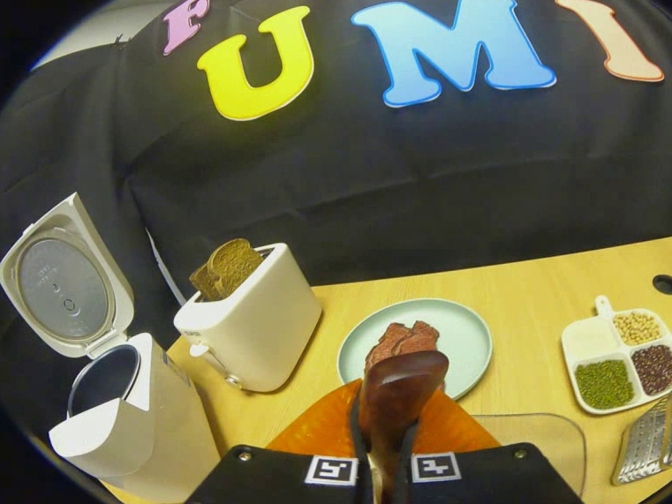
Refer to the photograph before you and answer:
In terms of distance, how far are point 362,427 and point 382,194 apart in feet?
1.699

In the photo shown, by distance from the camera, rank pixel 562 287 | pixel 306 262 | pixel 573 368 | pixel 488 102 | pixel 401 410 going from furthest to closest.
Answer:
pixel 306 262, pixel 488 102, pixel 562 287, pixel 573 368, pixel 401 410

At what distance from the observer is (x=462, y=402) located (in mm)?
257

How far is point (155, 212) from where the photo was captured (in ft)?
2.447

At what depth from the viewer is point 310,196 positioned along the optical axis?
0.604m

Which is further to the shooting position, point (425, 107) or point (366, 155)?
point (366, 155)

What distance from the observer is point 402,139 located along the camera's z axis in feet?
1.616

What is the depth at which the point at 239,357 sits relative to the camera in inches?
13.61

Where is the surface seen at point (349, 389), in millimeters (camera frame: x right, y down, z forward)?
(4, 73, 120)

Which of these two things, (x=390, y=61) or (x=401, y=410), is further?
(x=390, y=61)

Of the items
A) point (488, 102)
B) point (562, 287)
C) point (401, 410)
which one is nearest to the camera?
point (401, 410)

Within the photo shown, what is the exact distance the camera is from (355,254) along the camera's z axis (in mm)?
639

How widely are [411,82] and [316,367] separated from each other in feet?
1.949

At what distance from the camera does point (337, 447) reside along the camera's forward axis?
0.075 m

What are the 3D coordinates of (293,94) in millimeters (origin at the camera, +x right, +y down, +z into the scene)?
(-102, -373, 508)

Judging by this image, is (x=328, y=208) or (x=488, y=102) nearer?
(x=488, y=102)

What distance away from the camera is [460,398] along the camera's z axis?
0.262m

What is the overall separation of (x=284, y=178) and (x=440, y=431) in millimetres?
600

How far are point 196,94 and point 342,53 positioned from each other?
0.379m

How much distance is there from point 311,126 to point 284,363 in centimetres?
49.8

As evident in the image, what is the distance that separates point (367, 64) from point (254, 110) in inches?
10.44

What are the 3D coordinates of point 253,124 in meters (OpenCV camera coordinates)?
(-0.194, -0.319, 0.562)

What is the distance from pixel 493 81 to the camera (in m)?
0.380
